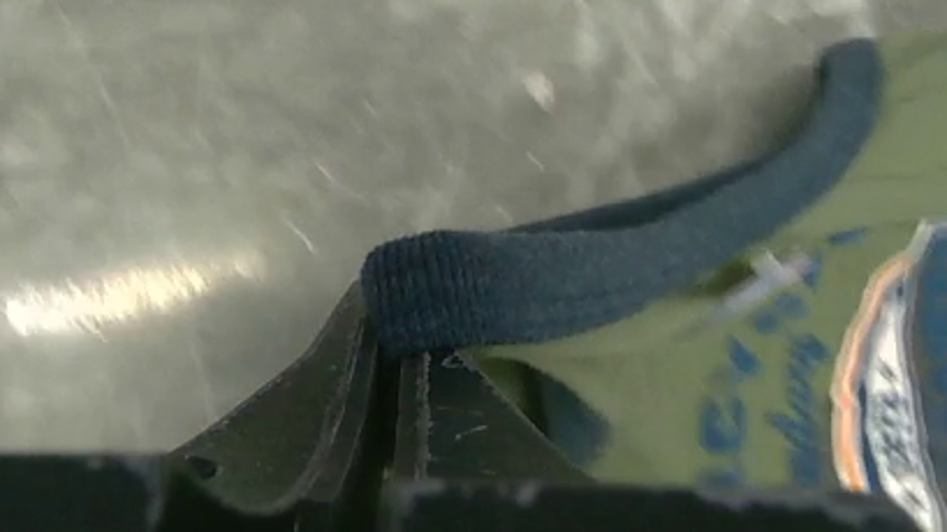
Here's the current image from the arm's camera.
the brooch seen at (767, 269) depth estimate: 0.32 m
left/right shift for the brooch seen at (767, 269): 0.12 m right
